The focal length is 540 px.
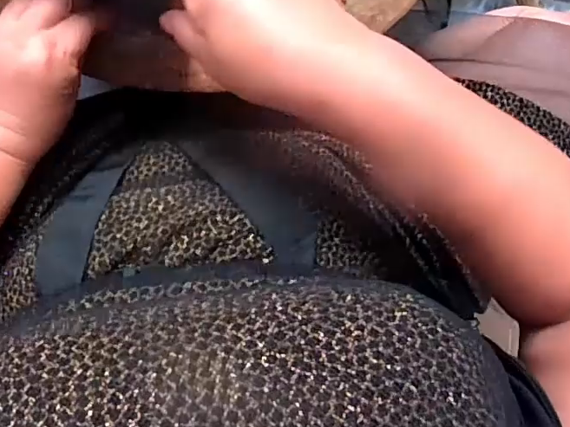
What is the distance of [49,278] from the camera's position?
270mm

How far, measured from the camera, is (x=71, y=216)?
0.985 ft

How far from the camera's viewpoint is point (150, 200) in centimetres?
30.6

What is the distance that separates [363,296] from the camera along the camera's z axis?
0.218m

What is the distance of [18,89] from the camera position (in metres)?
0.279

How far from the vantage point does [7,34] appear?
0.272 m

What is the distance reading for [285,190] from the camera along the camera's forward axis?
32.3cm
